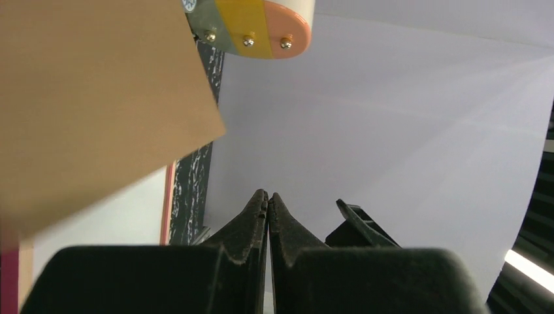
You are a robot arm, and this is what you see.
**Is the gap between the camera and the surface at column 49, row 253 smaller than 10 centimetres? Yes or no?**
no

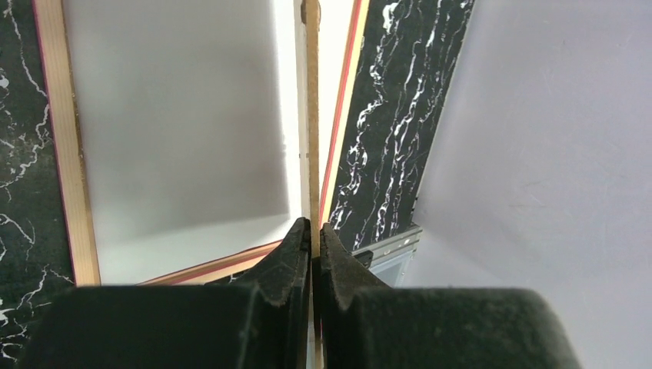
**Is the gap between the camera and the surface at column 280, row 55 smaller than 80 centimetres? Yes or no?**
yes

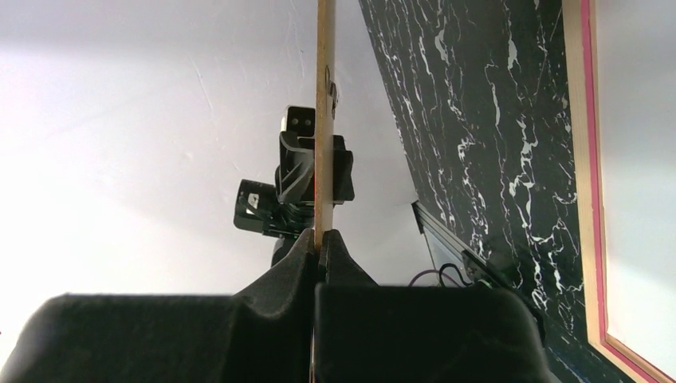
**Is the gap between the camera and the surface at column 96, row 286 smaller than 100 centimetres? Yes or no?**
yes

